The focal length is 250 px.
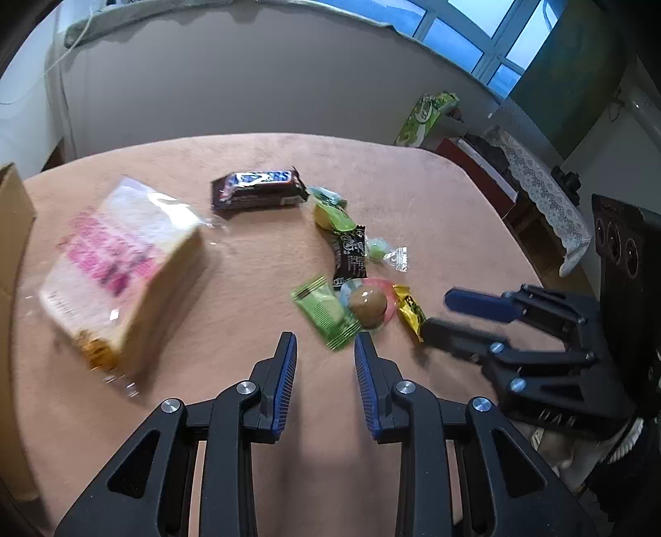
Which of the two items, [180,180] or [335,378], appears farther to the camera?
[180,180]

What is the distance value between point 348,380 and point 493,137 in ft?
4.226

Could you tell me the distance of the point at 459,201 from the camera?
0.310m

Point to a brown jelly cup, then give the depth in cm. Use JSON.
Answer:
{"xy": [367, 306], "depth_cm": 16.4}

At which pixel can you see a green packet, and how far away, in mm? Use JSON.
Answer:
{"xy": [326, 311], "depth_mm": 157}

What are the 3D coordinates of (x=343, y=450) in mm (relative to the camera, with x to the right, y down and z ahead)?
(11, 100, 121)

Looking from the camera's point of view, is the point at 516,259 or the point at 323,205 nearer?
the point at 323,205

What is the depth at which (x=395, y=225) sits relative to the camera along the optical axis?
23.4 centimetres

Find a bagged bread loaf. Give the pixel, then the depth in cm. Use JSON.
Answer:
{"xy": [124, 268], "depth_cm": 10.2}

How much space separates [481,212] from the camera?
1.044 feet

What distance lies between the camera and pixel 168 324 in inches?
5.01

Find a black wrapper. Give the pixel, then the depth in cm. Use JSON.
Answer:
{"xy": [350, 253], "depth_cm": 18.4}

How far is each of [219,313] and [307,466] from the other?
0.336 feet

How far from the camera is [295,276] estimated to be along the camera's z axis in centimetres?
17.3

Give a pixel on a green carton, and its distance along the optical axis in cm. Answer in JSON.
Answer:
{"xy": [425, 115], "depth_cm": 69.1}

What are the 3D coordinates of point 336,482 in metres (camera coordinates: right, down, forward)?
(0.006, 0.116, 0.108)

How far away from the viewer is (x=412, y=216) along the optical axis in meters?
0.252

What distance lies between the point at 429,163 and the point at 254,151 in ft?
0.865

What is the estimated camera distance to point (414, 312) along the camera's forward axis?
0.173 meters

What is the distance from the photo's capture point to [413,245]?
0.749 ft

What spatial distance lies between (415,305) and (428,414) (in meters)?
0.120

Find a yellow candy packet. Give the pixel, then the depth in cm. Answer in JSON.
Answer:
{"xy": [409, 310], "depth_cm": 17.3}
